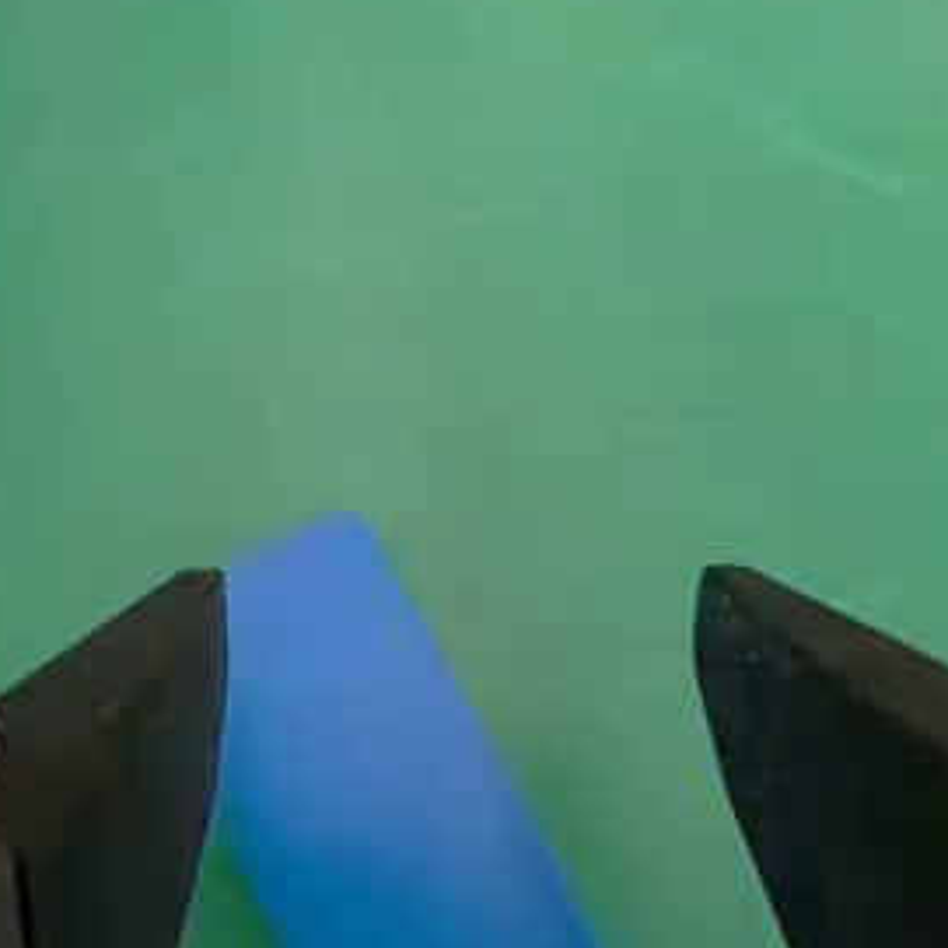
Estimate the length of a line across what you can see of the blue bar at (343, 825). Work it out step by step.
True size ≈ 3.0 cm
Opposite edges: (247, 873), (495, 750)
Apparent size = sqrt((495 - 247)^2 + (873 - 750)^2) = 277 px
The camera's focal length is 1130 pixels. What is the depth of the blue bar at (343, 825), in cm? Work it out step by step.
Depth = focal length * true size / apparent size = 1130 * 3.0 / 277 = 12.2 cm
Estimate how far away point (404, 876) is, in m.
0.120
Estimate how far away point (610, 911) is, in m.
0.133
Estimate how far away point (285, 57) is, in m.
0.186
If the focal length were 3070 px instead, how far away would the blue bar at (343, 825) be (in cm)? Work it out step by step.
Depth = focal length * true size / apparent size = 3070 * 3.0 / 277 = 33.2 cm
